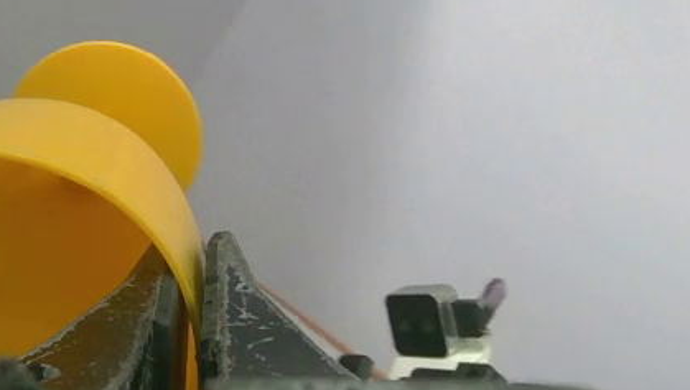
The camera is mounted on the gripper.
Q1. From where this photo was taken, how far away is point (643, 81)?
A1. Approximately 85.7 cm

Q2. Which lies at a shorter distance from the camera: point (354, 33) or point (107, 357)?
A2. Point (107, 357)

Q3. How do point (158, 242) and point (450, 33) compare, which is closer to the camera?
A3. Point (158, 242)

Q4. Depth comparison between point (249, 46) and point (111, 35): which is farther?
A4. Point (249, 46)

